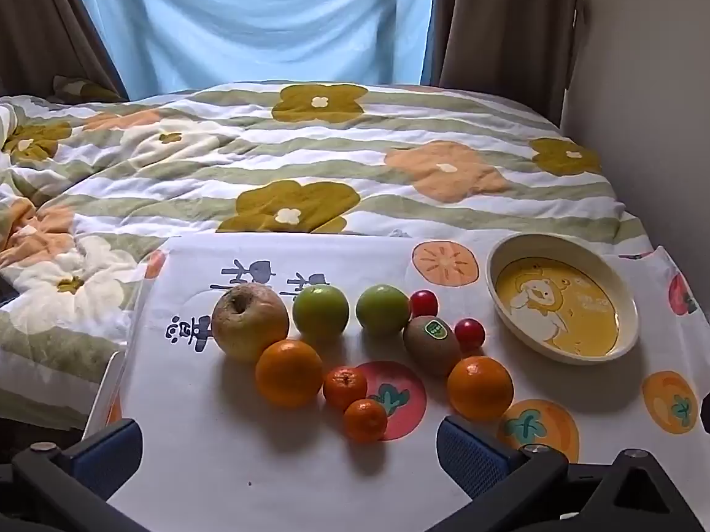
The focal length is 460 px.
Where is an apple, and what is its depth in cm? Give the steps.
Location: (250, 318)
Edge pixels: (217, 344), (279, 297)
Apparent span = √((279 - 217)² + (344 - 297)²) = 78 px
Actual span ≈ 7.1 cm
Distance = focal length × actual span / apparent span = 460 × 7.1 / 78 = 41.9 cm
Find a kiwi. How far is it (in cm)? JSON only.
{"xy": [431, 343], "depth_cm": 41.0}
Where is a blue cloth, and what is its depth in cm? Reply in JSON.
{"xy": [301, 2], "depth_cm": 138.9}
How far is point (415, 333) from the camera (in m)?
0.419
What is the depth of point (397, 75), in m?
1.595
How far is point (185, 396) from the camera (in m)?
0.423
